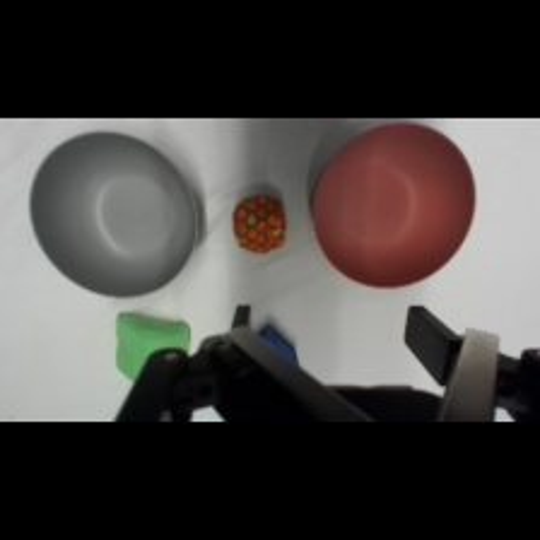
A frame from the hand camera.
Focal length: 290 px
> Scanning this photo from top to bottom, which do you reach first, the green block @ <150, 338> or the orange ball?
The orange ball.
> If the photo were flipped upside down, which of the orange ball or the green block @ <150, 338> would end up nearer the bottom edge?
The orange ball.
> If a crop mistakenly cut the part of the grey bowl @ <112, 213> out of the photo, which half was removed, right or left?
Left.
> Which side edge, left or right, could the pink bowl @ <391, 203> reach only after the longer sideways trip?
Left.
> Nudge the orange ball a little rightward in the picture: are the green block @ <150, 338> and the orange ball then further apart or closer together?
Further apart.
